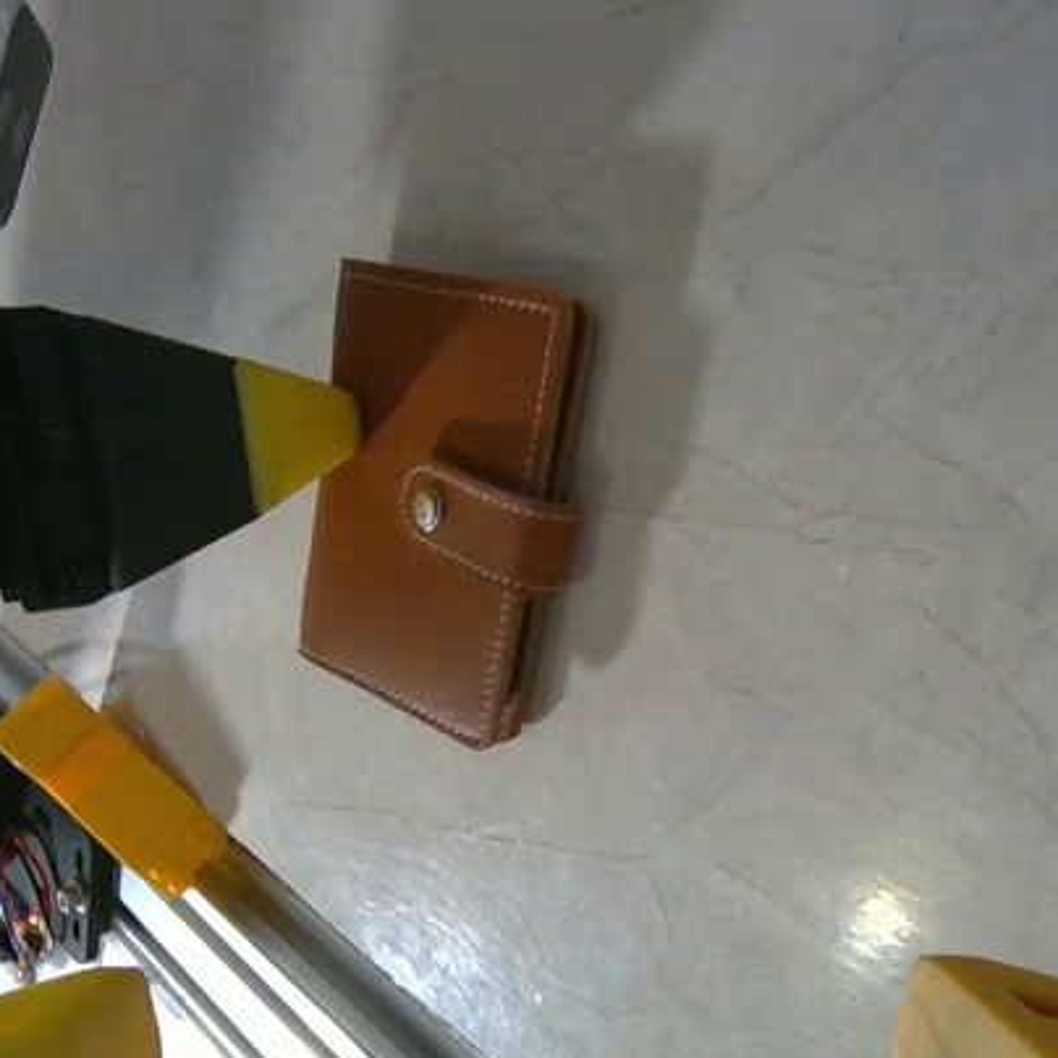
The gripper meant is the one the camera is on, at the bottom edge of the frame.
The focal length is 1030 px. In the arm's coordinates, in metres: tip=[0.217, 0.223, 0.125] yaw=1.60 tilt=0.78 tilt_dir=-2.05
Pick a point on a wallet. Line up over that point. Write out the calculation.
Wallet: pixel (446, 538)
Where the gripper would land: (959, 773)
Offset right in the image ≈ -0.110 m
Offset up in the image ≈ 0.041 m
Image right, in the arm's axes = (cos(yaw), sin(yaw)) = (cos(1.60), sin(1.60)) = (-0.029, 1.000)
Image up, in the arm's axes = (-sin(yaw), cos(yaw)) = (-1.000, -0.029)
Move = offset right × image right + offset up × image up = -0.110 × (-0.029, 1.000) + 0.041 × (-1.000, -0.029) = (-0.038, -0.111) m
Goal = tip + move = (0.217, 0.223) + (-0.038, -0.111) = (0.179, 0.112) m
Distance to move = √((-0.038)² + (-0.111)²) = 0.117 m
Lined up before the move (within 0.02 m)? 0.117 ≥ 0.02, so no
